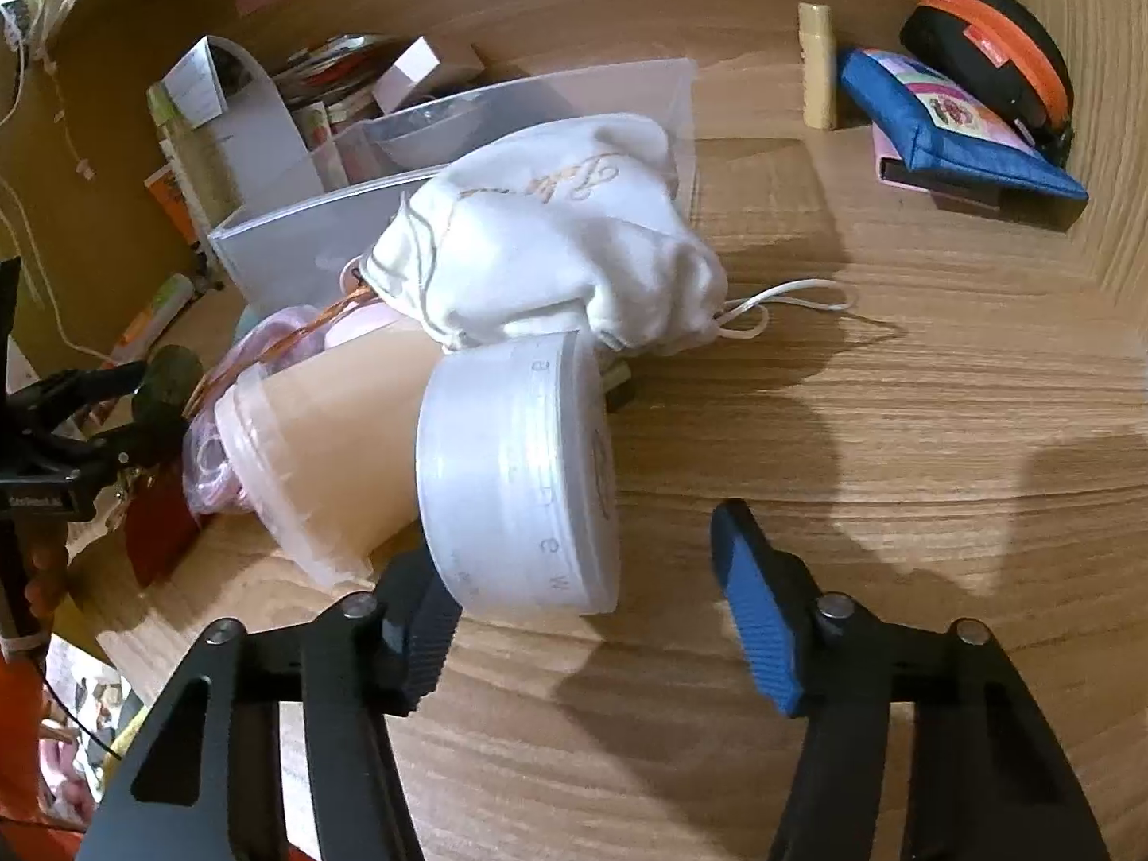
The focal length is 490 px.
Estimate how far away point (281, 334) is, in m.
0.215
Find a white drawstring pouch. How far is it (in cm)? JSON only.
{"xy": [553, 242], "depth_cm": 11.7}
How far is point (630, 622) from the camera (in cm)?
11.5
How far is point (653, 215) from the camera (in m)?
0.127
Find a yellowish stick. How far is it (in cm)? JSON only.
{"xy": [818, 67], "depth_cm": 27.1}
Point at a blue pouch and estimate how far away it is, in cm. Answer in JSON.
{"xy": [952, 129], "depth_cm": 17.1}
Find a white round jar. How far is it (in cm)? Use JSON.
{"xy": [521, 481], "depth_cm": 7.9}
